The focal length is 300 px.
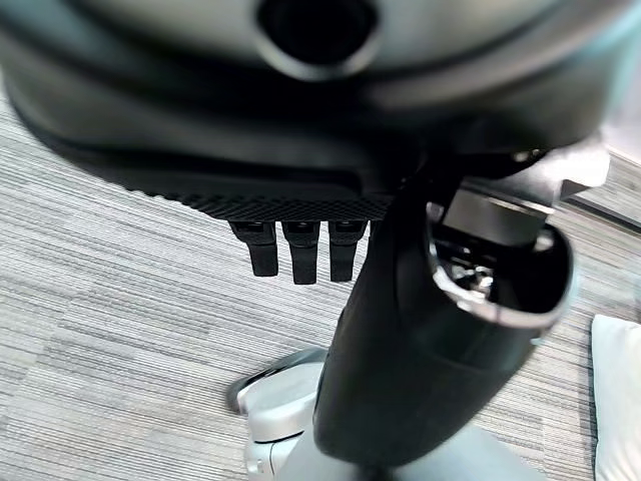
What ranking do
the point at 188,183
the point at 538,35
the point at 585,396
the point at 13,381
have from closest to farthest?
the point at 538,35 < the point at 188,183 < the point at 13,381 < the point at 585,396

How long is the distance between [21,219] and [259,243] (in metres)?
0.661

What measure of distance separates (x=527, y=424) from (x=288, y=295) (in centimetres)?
59.4

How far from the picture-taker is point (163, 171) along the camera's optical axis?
0.062 meters

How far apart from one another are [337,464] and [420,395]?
8.5 cm

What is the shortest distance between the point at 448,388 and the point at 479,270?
0.028 metres

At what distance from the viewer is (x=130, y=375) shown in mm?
520

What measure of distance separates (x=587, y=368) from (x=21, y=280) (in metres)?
1.204

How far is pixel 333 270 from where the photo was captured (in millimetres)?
156

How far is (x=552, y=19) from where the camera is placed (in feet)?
0.142

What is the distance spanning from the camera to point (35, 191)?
0.548 m

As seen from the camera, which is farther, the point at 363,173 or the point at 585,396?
the point at 585,396

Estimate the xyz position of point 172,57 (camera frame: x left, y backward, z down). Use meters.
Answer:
(0.025, -0.047, -0.030)

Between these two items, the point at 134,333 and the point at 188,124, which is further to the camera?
the point at 134,333

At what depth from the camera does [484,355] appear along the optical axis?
0.204ft

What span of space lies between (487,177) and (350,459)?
0.096 metres

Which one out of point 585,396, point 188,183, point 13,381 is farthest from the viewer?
point 585,396

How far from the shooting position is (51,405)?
1.600ft

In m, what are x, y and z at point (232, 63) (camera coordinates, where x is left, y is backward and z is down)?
(0.016, -0.047, -0.029)

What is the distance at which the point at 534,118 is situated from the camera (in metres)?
0.055

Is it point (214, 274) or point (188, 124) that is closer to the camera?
point (188, 124)

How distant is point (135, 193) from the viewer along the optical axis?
1.926 feet

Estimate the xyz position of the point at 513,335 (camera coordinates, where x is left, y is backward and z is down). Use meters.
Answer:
(-0.035, -0.059, 0.016)
